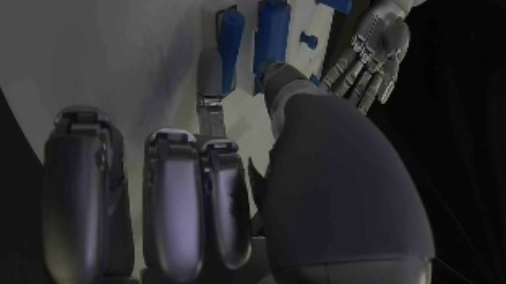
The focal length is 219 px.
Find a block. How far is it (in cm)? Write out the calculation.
Location: (273, 31)
Edge pixels: (254, 41), (285, 44)
Size in pixels = √((285 - 254)² + (44 - 41)²) = 31 px
Real size ≈ 2.4 cm
Depth = focal length × real size / size in pixels = 219 × 2.4 / 31 = 17.0 cm
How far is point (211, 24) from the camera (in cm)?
14.9
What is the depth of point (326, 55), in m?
0.394
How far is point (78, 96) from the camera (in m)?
0.089
